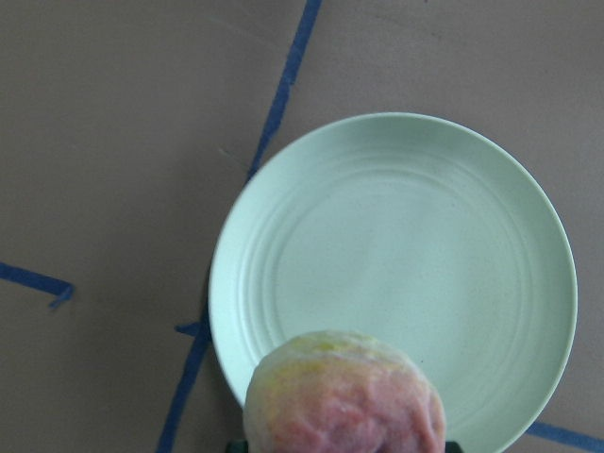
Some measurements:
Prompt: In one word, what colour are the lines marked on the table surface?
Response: Blue

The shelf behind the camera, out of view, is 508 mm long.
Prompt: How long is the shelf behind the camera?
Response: The shelf is 508 mm long.

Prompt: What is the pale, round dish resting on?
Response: On the brown table surface

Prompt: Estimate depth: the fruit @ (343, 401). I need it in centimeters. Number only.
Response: 15.4

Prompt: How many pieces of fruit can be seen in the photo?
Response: There is one piece of fruit.

